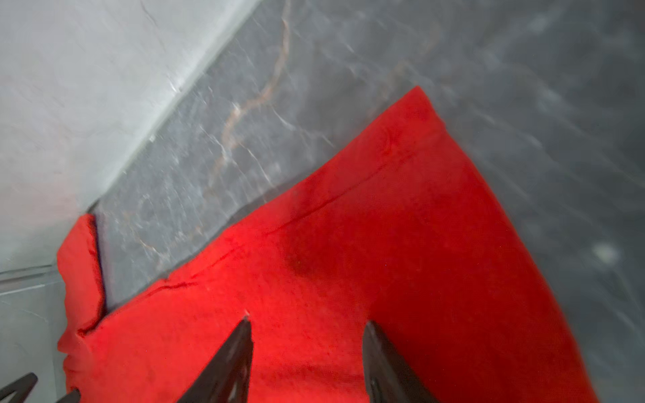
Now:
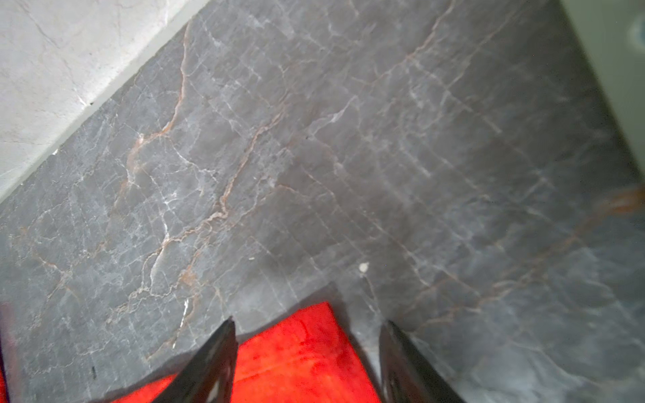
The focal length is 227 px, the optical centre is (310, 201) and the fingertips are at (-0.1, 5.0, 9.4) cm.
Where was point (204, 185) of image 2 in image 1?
[315, 151]
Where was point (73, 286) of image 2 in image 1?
[170, 268]
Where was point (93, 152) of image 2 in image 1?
[187, 133]
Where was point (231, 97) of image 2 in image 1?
[353, 35]
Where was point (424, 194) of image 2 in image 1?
out of view
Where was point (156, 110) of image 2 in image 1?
[253, 75]
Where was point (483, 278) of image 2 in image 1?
out of view
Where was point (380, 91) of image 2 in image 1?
out of view
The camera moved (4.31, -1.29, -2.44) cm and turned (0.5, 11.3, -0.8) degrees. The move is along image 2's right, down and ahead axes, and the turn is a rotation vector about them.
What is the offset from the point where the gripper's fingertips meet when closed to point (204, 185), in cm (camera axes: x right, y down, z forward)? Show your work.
Same point in image 1: (315, 151)
Lens distortion: small
With the camera's turn undone = (315, 151) rotated by (-0.5, -11.3, 0.8) degrees = (271, 152)
Parallax in x = 271 - 204 = 67 px
Pixels from centre = 271 - 310 = -39 px
Depth = (focal length · move right - pixels from centre · move ahead) / parallax = (227 · 4.31 - (-39) · (-2.44)) / 67 = (978.37 - 95.16) / 67 = 883.21 / 67 = 13.2 cm
Right of the camera = (x - centre x) · depth / focal length = (204 - 310) · 13.2 / 227 = -6.2 cm
Down from the camera = (y - centre y) · depth / focal length = (185 - 201) · 13.2 / 227 = -0.9 cm
From the fingertips = (right, down, depth) - fingertips = (-6.2, -0.9, 13.2) - (-0.1, 5.0, 9.4) = (-6.1, -5.9, 3.8) cm
Would the fingertips close on that exact spot? no
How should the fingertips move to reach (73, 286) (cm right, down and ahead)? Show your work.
Same point in image 1: (170, 268)
Lens distortion: small
With the camera's turn undone = (170, 268) rotated by (-0.5, -11.3, 0.8) degrees = (97, 279)
Parallax in x = 97 - 73 = 24 px
Pixels from centre = 97 - 310 = -213 px
Depth = (focal length · move right - pixels from centre · move ahead) / parallax = (227 · 4.31 - (-213) · (-2.44)) / 24 = (978.37 - 519.72) / 24 = 458.65 / 24 = 19.1 cm
Right of the camera ≈ -20.0 cm
Down from the camera ≈ 6.7 cm
From the fingertips = (right, down, depth) - fingertips = (-20.0, 6.7, 19.1) - (-0.1, 5.0, 9.4) = (-19.9, 1.7, 9.7) cm
Would the fingertips close on that exact spot? no
